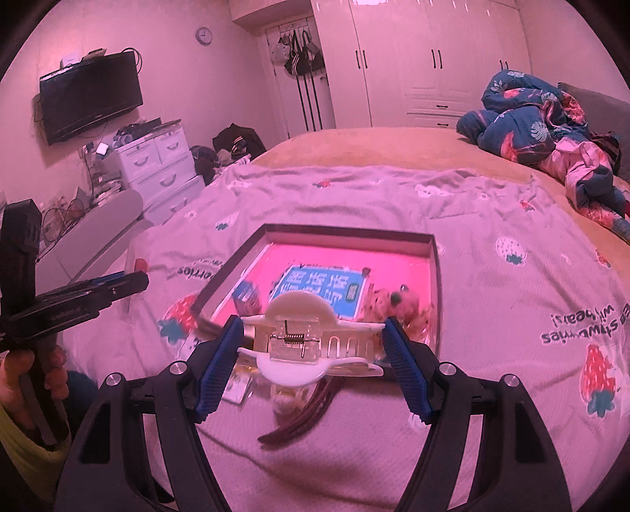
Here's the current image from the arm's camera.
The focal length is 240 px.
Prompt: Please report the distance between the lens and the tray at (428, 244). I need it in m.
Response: 0.35m, roughly.

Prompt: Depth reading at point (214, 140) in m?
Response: Roughly 2.02m.

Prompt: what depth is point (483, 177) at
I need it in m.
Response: Its depth is about 0.53m.

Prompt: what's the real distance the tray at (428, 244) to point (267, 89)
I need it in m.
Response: About 3.46m, straight-line.

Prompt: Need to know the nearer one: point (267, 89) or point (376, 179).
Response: Going with point (376, 179).

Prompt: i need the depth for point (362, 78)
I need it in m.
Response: 1.98m.

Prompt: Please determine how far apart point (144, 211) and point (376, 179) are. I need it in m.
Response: Looks like 1.28m.

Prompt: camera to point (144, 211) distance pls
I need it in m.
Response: Depth: 1.15m.

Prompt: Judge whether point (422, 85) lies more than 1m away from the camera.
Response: Yes.

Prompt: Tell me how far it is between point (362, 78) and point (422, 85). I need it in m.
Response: It comes to 0.64m.

